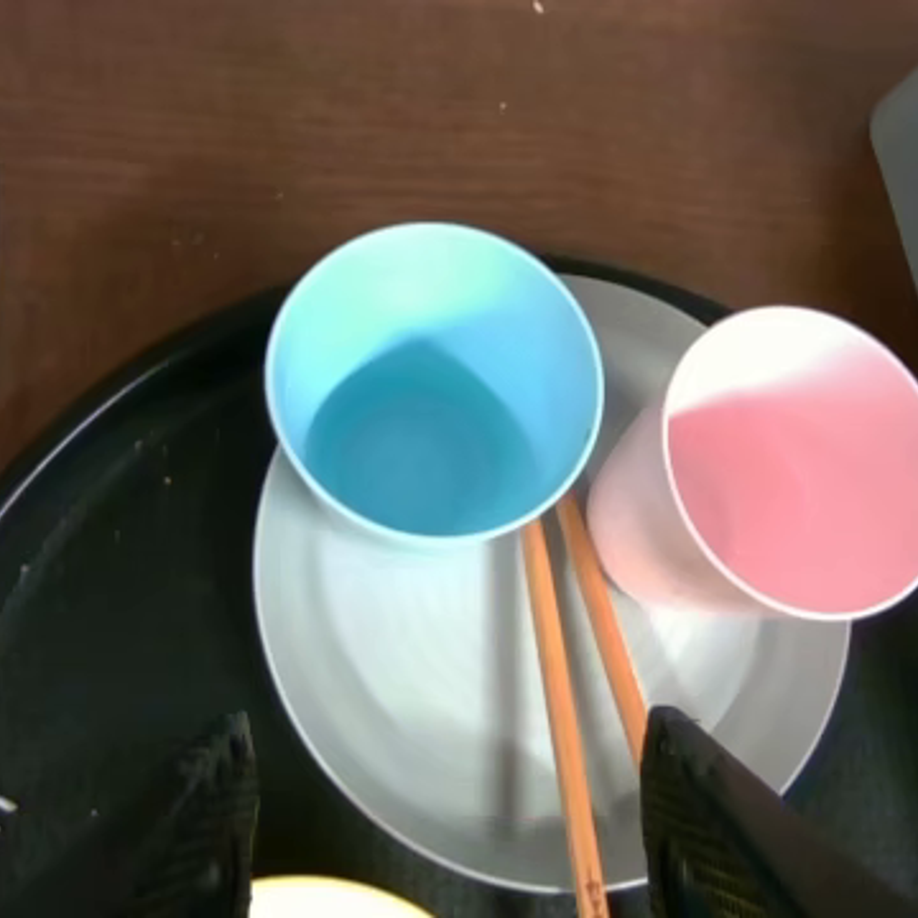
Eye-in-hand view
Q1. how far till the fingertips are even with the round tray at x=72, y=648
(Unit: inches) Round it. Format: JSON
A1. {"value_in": 5}

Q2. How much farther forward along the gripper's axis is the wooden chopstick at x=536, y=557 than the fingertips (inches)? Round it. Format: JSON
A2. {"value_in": 6}

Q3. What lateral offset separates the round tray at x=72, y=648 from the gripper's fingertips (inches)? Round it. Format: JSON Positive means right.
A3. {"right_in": -4}

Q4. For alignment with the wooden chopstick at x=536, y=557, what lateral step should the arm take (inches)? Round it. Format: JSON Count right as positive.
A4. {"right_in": 1}

